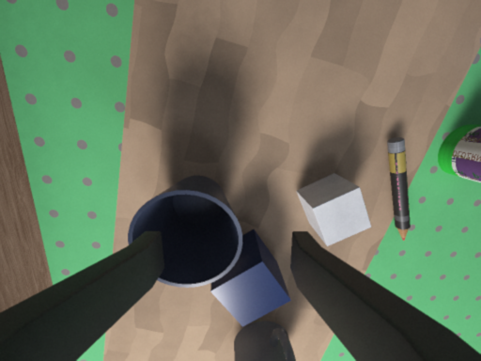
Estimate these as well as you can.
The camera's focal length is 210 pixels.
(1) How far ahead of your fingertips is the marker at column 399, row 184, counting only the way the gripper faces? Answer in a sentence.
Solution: The fingertips would draw even with the marker at column 399, row 184 after a forward move of 11.3 centimetres.
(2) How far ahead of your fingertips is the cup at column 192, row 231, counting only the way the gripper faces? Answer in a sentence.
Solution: The fingertips would draw even with the cup at column 192, row 231 after a forward move of 9.3 centimetres.
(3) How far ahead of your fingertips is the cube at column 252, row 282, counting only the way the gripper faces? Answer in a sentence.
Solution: The fingertips would draw even with the cube at column 252, row 282 after a forward move of 6.2 centimetres.
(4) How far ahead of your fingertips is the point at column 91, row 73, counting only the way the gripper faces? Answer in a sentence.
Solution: The fingertips would draw even with the point at column 91, row 73 after a forward move of 9.0 centimetres.
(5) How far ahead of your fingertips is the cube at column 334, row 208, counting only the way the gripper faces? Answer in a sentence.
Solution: The fingertips would draw even with the cube at column 334, row 208 after a forward move of 7.4 centimetres.
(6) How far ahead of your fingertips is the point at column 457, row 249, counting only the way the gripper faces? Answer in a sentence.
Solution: The fingertips would draw even with the point at column 457, row 249 after a forward move of 14.6 centimetres.
